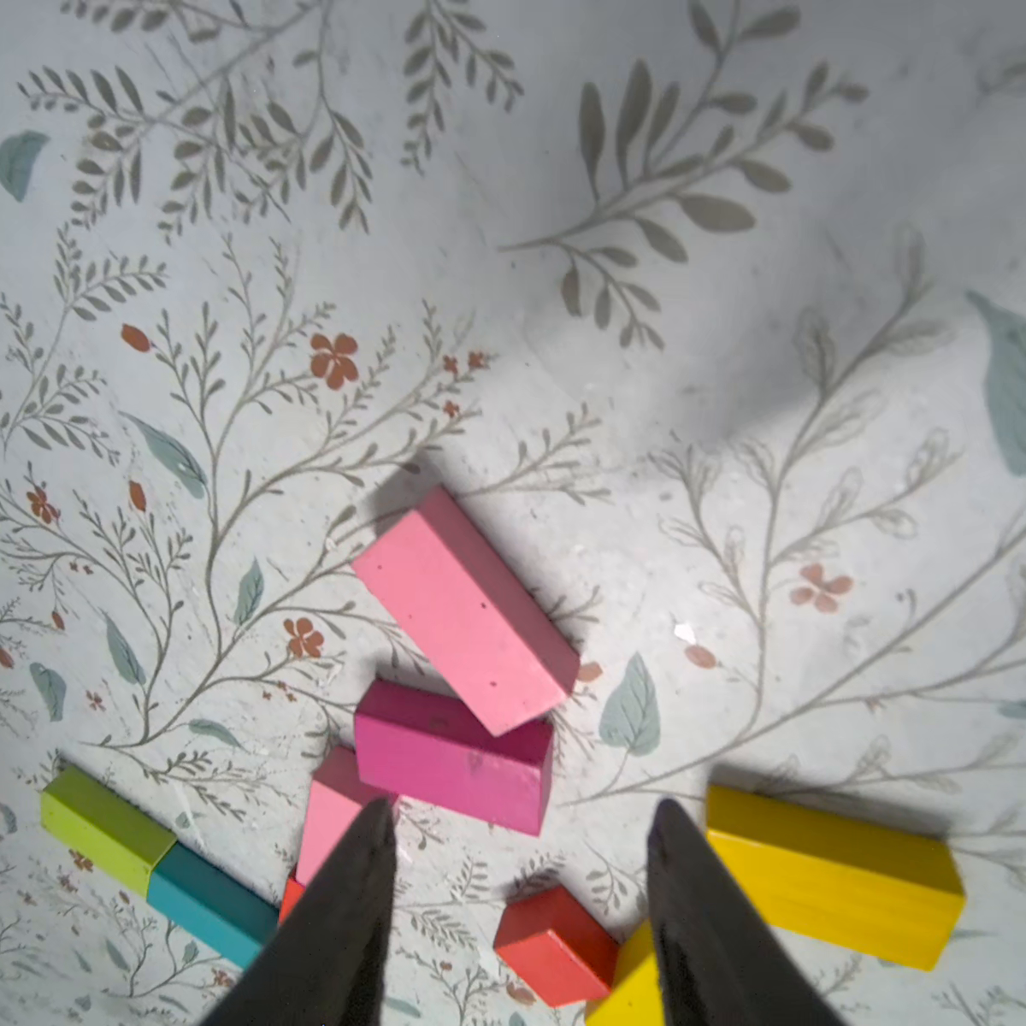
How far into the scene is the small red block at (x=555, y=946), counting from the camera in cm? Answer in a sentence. Measured from the camera, the small red block at (x=555, y=946) is 19.2 centimeters away.
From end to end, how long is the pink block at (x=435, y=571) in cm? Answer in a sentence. The length of the pink block at (x=435, y=571) is about 6.0 centimeters.
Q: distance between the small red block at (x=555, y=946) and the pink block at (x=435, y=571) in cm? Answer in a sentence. A string stretched from the small red block at (x=555, y=946) to the pink block at (x=435, y=571) would measure 13.5 centimeters.
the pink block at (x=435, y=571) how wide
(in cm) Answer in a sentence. A grasp on the pink block at (x=435, y=571) requires a jaw opening of about 3.2 centimeters.
